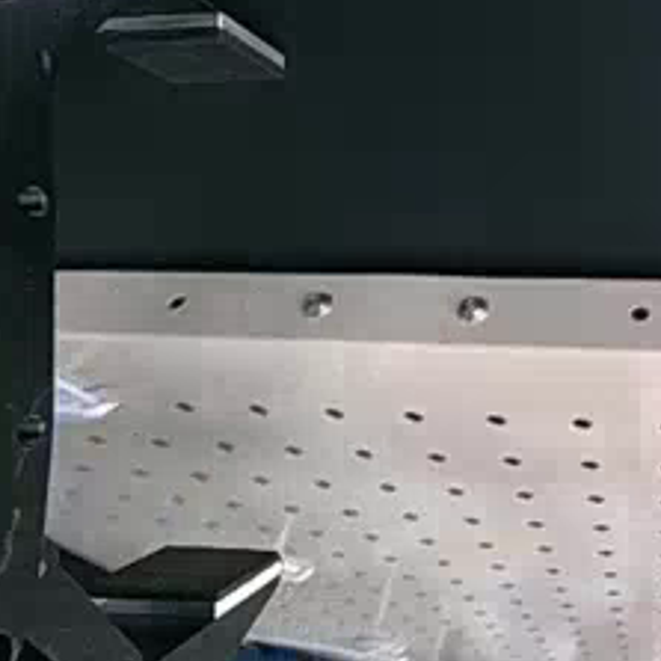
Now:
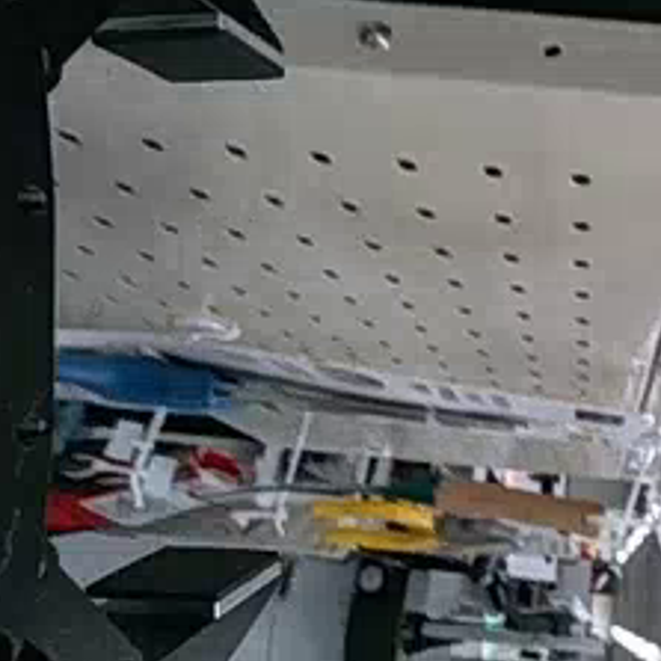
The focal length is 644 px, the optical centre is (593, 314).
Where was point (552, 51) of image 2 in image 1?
[640, 314]
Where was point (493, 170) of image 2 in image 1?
[582, 422]
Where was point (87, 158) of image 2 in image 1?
[195, 422]
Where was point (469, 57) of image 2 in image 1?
[562, 325]
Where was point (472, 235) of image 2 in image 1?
[557, 480]
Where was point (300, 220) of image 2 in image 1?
[386, 470]
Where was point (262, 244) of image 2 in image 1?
[346, 492]
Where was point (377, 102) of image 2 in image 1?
[473, 369]
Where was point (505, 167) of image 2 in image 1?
[594, 419]
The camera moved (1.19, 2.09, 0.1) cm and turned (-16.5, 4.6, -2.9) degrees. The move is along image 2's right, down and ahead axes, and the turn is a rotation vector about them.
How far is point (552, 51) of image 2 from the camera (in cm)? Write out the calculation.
Same point in image 1: (640, 314)
Lens distortion: small
Corrected for the turn = (640, 314) rotated by (16.5, -4.6, 2.9) degrees = (594, 125)
Parallax in y = 125 − 51 = 74 px
Pixels from centre = 125 − 314 = -189 px
Depth = (focal length × move down − pixels from centre × move ahead) / parallax = (644 × 2.09 − (-189) × 0.1) / 74 = (1345.96 − (-18.9)) / 74 = 1364.86 / 74 = 18.4 cm
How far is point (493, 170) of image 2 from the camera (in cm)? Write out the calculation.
Same point in image 1: (582, 422)
Lens distortion: small
Corrected for the turn = (582, 422) rotated by (16.5, -4.6, 2.9) degrees = (529, 233)
Parallax in y = 233 − 170 = 63 px
Pixels from centre = 233 − 314 = -81 px
Depth = (focal length × move down − pixels from centre × move ahead) / parallax = (644 × 2.09 − (-81) × 0.1) / 63 = (1345.96 − (-8.1)) / 63 = 1354.06 / 63 = 21.5 cm
